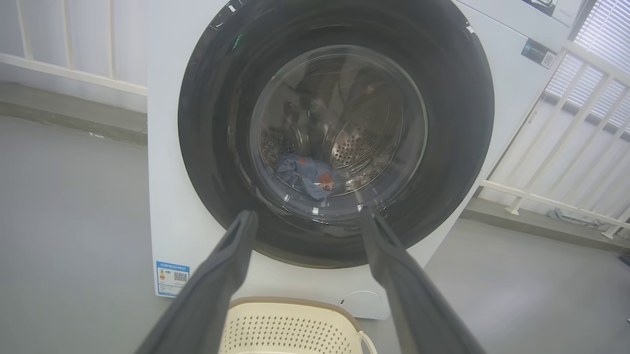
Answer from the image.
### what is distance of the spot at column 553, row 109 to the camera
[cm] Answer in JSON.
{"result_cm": 105.3}

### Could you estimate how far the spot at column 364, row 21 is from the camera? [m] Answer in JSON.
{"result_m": 0.283}

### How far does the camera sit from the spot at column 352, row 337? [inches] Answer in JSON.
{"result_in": 17.8}

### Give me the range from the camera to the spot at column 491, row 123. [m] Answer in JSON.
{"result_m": 0.349}

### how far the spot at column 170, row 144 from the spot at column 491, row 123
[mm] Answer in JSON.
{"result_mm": 484}

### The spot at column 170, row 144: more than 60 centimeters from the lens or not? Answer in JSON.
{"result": false}

